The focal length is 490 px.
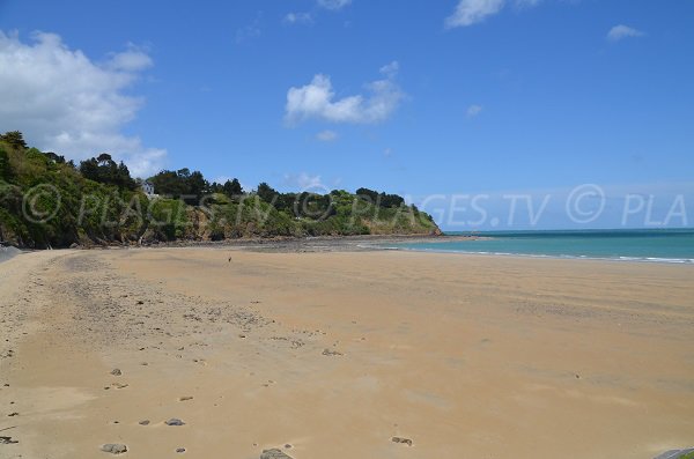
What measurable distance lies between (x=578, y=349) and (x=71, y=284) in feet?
45.3

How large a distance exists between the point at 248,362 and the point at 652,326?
8.03 m

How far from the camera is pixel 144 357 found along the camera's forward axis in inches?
259

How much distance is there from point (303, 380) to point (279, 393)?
1.75 feet

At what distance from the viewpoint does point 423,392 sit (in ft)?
18.2

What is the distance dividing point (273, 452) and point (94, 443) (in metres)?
1.49

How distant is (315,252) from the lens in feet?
138

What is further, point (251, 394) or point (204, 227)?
point (204, 227)

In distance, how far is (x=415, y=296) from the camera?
13844 millimetres

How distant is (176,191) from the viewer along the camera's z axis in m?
77.4

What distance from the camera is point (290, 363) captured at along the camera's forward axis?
6.55m

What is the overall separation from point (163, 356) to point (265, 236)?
72.5 meters

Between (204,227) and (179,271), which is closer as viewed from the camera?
(179,271)

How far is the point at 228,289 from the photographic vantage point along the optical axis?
49.1ft

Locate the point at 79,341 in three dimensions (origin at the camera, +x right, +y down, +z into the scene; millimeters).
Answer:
(-4071, 1706, 7387)

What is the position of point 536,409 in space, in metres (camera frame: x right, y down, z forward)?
(1.99, 1.90, 5.11)

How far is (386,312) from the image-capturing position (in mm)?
11031

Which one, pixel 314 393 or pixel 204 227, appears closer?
pixel 314 393

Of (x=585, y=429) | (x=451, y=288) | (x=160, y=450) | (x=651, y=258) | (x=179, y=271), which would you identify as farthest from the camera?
(x=651, y=258)

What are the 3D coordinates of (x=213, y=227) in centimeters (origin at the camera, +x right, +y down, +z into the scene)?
(-1911, -33, 6950)

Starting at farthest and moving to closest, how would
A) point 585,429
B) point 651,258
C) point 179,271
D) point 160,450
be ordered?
point 651,258 > point 179,271 > point 585,429 > point 160,450

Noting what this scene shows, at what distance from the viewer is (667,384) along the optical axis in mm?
6141

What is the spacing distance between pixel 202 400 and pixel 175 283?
11.9 metres
